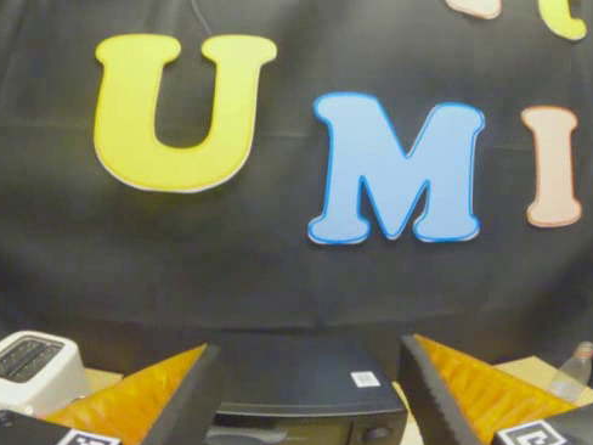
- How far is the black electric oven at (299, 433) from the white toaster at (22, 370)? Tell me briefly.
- Just about 15.5 inches.
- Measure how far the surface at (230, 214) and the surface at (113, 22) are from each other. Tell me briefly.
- That's roughly 20.3 inches.
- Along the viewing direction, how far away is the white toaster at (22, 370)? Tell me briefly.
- It's roughly 16.6 inches from the lens.
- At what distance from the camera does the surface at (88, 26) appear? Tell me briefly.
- 24.7 inches, roughly.
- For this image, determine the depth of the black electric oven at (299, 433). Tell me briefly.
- The black electric oven at (299, 433) sits about 15.7 inches away.
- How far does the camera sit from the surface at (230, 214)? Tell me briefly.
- I'd say 27.9 inches.
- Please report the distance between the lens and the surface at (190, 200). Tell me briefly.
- I'd estimate 27.2 inches.
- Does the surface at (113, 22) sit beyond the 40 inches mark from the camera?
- Nope.
